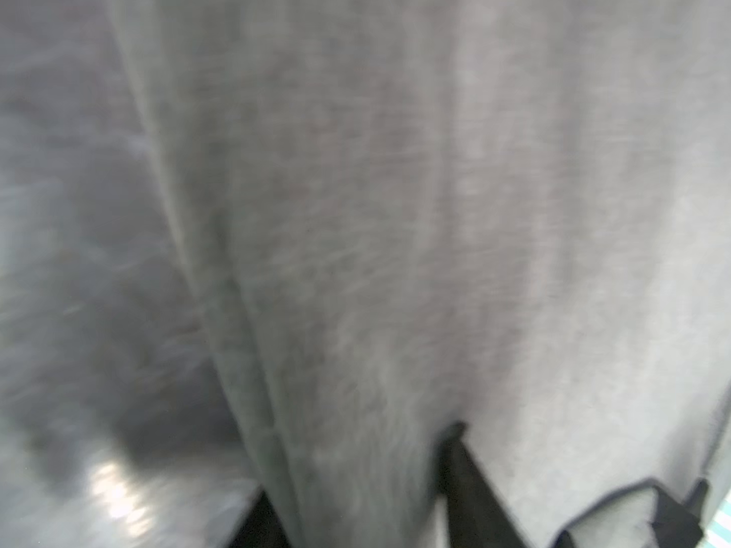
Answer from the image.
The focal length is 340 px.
The spot at pixel (x=108, y=419) appears at a camera distance of 7 centimeters.
Of the two, the spot at pixel (x=46, y=300) and the spot at pixel (x=562, y=269), the one nearest the camera is the spot at pixel (x=46, y=300).
From the viewpoint of this photo, the spot at pixel (x=657, y=339) is 16 centimeters away.
The spot at pixel (x=77, y=317) and the spot at pixel (x=684, y=232) differ in depth, and the closer of them is the spot at pixel (x=77, y=317).
The direct distance between the spot at pixel (x=108, y=419) and the spot at pixel (x=622, y=481) works out to 26 centimeters.
Along the camera's viewing axis, the spot at pixel (x=622, y=481) is 20 centimeters out.
